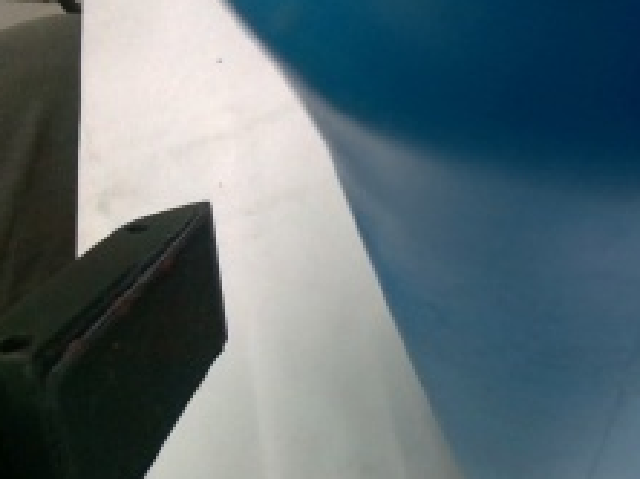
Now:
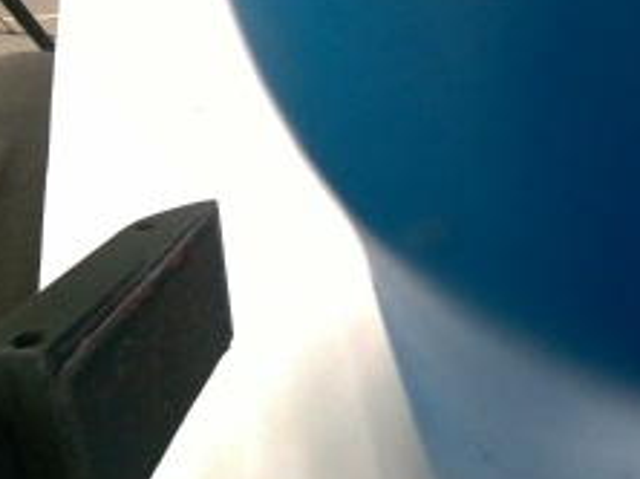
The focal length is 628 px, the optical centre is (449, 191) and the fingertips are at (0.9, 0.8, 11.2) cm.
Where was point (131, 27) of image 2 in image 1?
out of view
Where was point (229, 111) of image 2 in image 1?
[247, 64]
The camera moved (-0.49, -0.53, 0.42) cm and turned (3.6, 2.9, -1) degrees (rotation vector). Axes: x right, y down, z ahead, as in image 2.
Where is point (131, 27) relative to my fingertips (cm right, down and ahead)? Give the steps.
Same point in image 1: out of view, so can't triangulate
Estimated depth: about 26.3 cm
Right of the camera: about -13.5 cm
Down from the camera: about -6.9 cm
From the fingertips = (right, down, depth) - fingertips = (-13.5, -6.9, 26.3) - (0.9, 0.8, 11.2) = (-14.4, -7.7, 15.1) cm
Between the fingers? no
